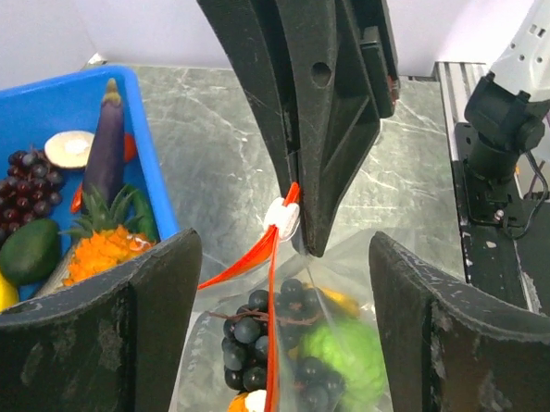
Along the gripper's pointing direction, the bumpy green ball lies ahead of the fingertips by 5.9 cm.
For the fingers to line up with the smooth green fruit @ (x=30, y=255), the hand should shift 29.8 cm left.
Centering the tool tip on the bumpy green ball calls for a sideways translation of 5.0 cm right.
